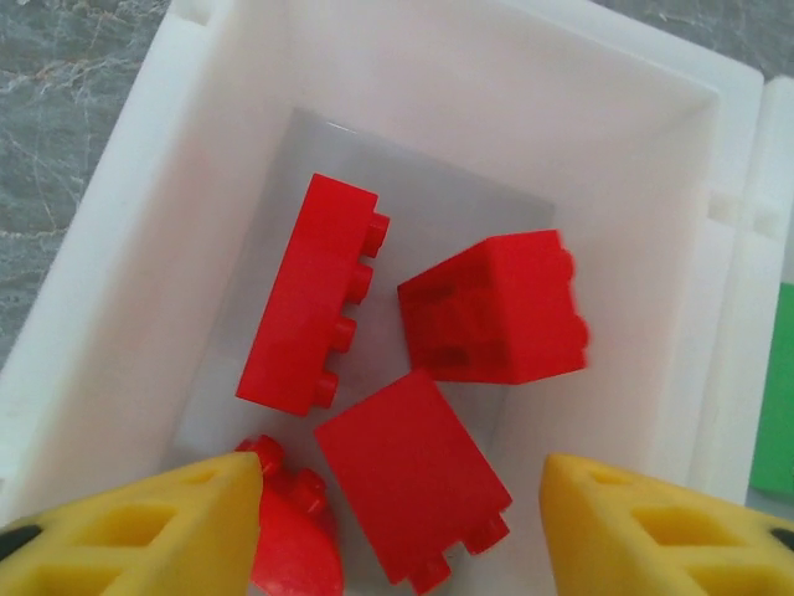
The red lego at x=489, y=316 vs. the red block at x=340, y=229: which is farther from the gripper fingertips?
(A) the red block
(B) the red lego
(A)
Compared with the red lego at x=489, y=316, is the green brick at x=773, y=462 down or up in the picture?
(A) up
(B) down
(B)
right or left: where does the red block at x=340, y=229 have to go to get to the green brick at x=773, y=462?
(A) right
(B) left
(A)
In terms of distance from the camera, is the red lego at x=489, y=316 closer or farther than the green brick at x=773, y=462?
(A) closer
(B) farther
(A)
